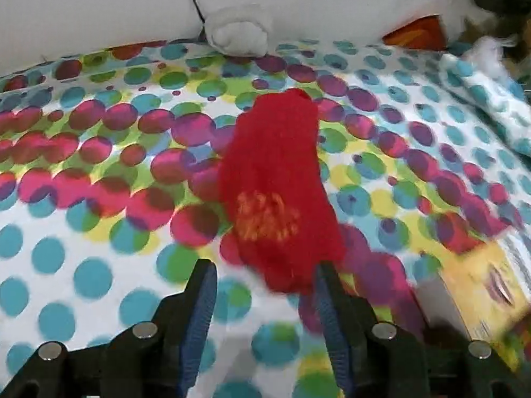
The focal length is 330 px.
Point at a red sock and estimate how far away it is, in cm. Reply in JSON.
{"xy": [279, 211], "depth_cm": 15.0}
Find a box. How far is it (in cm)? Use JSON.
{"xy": [494, 284], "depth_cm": 14.5}
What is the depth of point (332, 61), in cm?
29.7
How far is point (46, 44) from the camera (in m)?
0.245
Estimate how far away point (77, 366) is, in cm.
6.5
